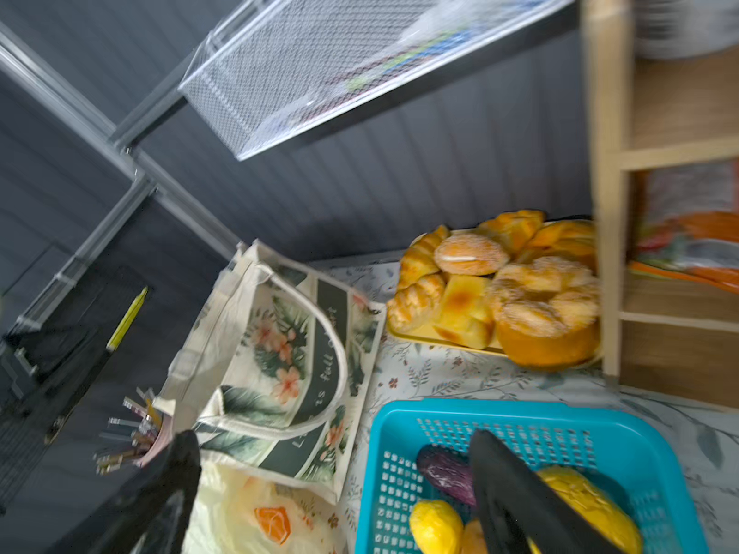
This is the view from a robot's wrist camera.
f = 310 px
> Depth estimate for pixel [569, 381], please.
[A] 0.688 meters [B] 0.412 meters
B
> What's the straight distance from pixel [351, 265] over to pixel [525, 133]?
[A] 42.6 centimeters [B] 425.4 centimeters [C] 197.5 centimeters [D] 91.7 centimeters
A
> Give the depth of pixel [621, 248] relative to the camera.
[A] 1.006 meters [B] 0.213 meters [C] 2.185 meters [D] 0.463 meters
B
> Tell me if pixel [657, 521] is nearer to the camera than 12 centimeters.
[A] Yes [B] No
B
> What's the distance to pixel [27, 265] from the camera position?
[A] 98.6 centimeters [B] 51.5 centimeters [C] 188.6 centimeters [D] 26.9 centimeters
B
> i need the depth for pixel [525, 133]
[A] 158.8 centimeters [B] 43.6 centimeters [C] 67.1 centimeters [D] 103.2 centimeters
B
